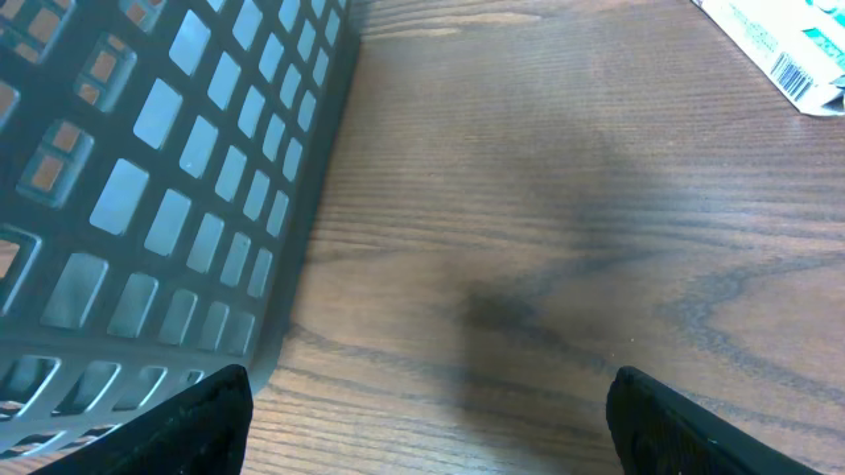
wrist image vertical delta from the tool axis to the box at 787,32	Up 7.1 centimetres.
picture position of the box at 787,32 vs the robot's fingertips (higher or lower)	Higher.
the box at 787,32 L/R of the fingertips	Right.
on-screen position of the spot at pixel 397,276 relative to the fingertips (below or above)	Above.
